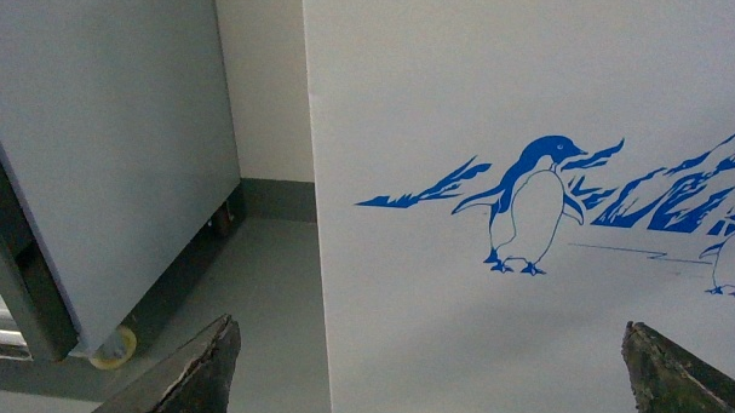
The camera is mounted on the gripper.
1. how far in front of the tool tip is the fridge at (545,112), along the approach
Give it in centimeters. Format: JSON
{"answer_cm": 26.8}
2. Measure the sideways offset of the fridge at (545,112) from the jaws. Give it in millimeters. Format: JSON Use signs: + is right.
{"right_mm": 106}
